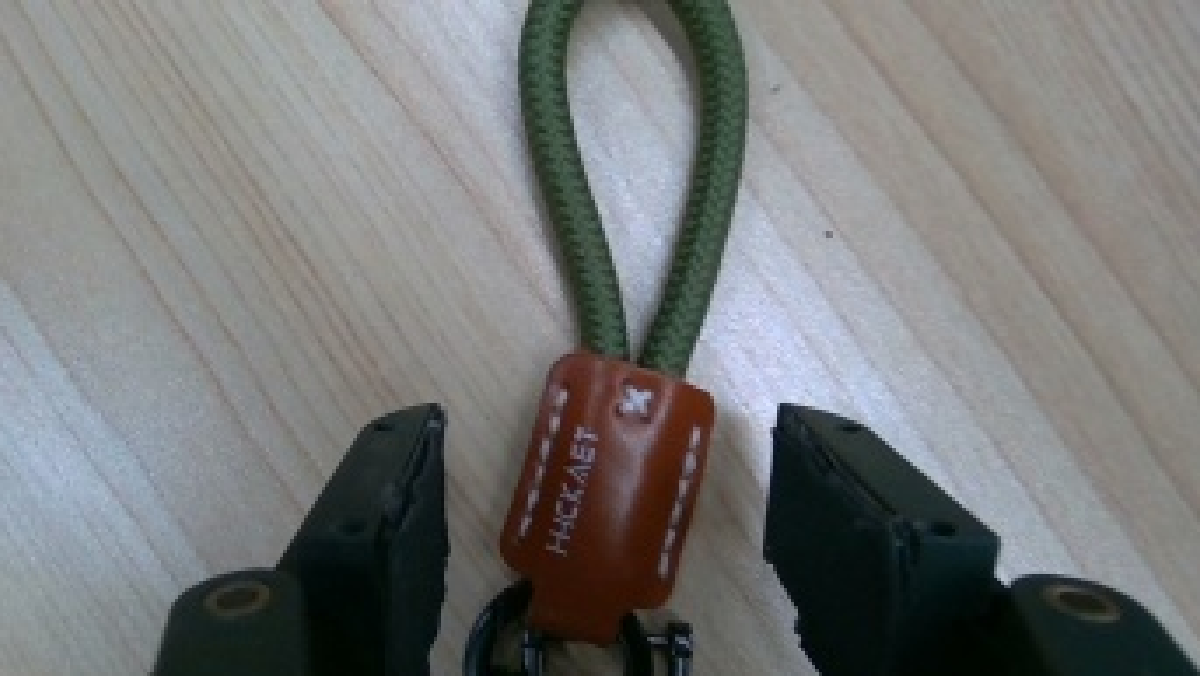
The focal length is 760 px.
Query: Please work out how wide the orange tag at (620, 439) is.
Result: about 1.0 in
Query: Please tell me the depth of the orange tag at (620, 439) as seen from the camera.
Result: about 4.1 in
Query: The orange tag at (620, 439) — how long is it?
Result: about 1.5 in
